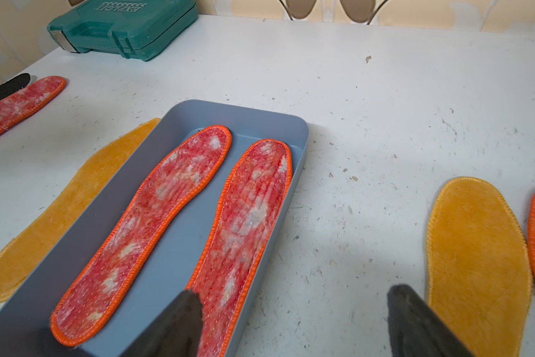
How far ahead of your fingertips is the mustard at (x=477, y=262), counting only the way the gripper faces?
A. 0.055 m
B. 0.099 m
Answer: B. 0.099 m
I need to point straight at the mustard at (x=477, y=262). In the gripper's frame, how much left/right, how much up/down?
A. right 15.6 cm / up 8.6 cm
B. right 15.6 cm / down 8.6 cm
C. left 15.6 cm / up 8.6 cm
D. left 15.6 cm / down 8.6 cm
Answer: B. right 15.6 cm / down 8.6 cm
